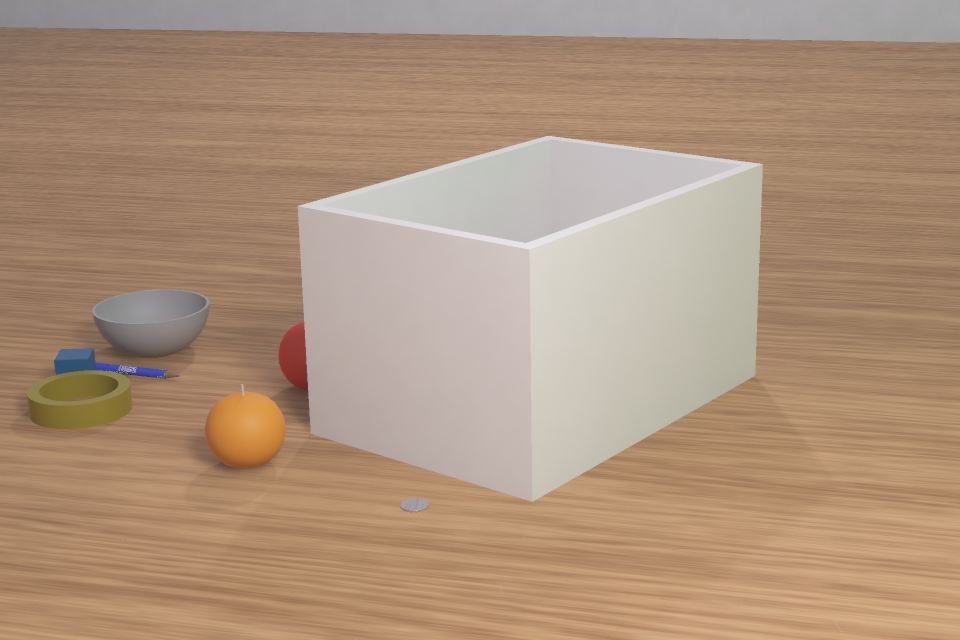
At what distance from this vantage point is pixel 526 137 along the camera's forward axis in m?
2.794

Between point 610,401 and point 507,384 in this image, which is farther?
point 610,401

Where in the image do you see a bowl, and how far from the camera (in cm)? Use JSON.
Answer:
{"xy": [152, 310], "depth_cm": 176.0}

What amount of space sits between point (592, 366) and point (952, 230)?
0.958 meters

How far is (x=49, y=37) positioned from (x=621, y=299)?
10.513ft

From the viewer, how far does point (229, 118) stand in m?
3.029

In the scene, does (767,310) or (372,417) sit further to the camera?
(767,310)

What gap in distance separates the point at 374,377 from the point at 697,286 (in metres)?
0.319

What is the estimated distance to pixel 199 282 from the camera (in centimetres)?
196.4

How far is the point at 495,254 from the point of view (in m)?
1.277

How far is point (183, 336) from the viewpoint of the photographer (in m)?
1.671

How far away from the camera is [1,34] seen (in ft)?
14.097

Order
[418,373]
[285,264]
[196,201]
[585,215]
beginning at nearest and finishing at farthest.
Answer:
[418,373] < [585,215] < [285,264] < [196,201]

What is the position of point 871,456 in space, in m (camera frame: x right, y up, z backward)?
(0.349, -0.122, -1.398)

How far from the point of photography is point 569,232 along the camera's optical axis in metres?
1.301

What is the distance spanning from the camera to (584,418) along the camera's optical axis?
136.2 centimetres

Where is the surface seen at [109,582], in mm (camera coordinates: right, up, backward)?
(-282, -200, -1197)
